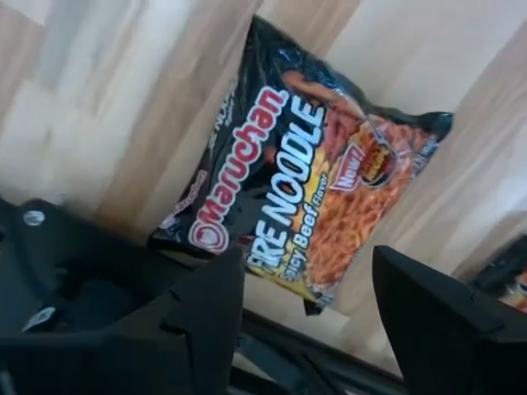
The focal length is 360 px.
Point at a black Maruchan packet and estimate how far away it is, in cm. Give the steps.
Pixel: (314, 157)
Edge pixels: (211, 134), (382, 214)
Span in the image = sqrt((382 - 211)^2 + (214 - 134)^2) = 189 px
Actual span ≈ 9.9 cm
Depth = focal length * actual span / span in the image = 360 * 9.9 / 189 = 18.9 cm
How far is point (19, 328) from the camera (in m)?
0.191
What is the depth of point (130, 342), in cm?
4.0
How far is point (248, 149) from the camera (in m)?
0.174
